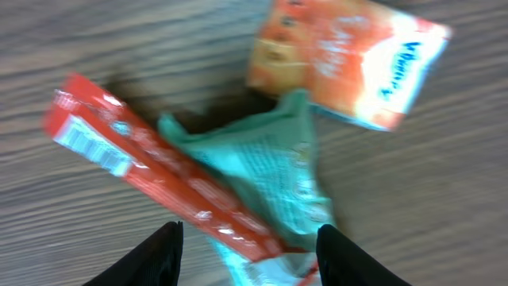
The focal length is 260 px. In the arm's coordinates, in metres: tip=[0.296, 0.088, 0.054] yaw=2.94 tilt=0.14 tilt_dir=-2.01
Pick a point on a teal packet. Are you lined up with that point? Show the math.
Teal packet: pixel (256, 153)
Spot straight below the gripper: (249, 193)
Offset right in the image ≈ 0.003 m
Offset up in the image ≈ 0.021 m
Image right, in the arm's axes = (cos(yaw), sin(yaw)) = (cos(2.94), sin(2.94)) = (-0.980, 0.200)
Image up, in the arm's axes = (-sin(yaw), cos(yaw)) = (-0.200, -0.980)
Move = offset right × image right + offset up × image up = 0.003 × (-0.980, 0.200) + 0.021 × (-0.200, -0.980) = (-0.007, -0.020) m
New position = tip + move = (0.296, 0.088) + (-0.007, -0.020) = (0.289, 0.068) m
Distance to move = √((-0.007)² + (-0.020)²) = 0.021 m
Lined up (within 0.02 m)? 0.021 ≥ 0.02, so no
